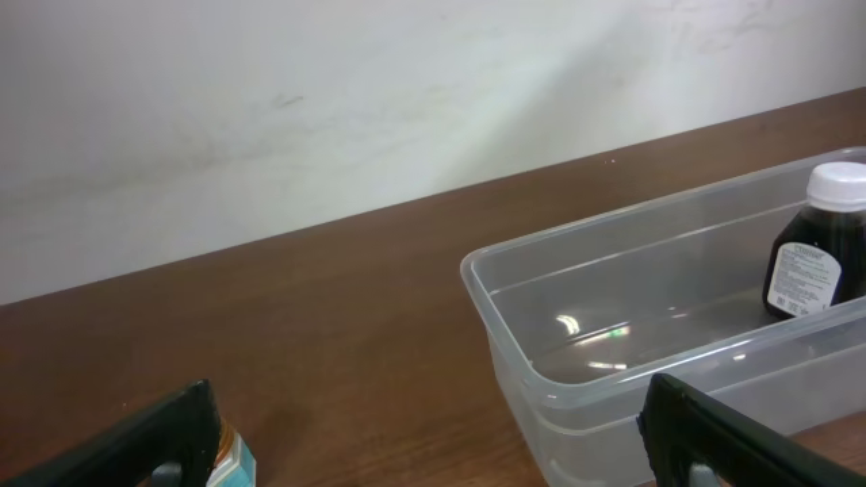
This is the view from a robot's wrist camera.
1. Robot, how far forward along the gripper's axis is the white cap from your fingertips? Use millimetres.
178 millimetres
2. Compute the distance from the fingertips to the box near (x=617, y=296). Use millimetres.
276 millimetres
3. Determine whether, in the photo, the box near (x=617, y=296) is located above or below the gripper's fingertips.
above
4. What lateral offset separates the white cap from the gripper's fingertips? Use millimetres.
239 millimetres right
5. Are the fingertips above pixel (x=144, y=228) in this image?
no
